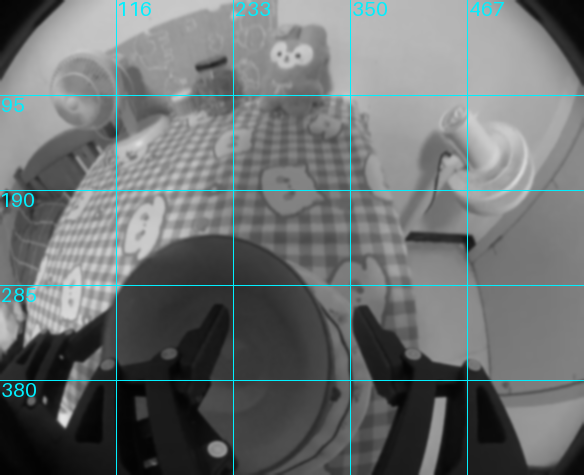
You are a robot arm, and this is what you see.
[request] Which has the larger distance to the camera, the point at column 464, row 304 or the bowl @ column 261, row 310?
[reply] The point at column 464, row 304
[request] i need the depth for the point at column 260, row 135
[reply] About 37.3 centimetres
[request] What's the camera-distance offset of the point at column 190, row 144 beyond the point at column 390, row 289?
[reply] About 15.5 centimetres
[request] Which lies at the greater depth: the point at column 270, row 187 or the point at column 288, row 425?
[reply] The point at column 270, row 187
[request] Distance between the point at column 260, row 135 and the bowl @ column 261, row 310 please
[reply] About 35.4 centimetres
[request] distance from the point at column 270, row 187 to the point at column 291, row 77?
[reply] About 25.0 centimetres
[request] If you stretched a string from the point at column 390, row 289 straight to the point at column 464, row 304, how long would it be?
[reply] About 106.4 centimetres
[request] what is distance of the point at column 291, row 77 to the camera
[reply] About 34.1 centimetres
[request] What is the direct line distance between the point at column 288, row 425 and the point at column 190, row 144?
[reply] About 46.8 centimetres
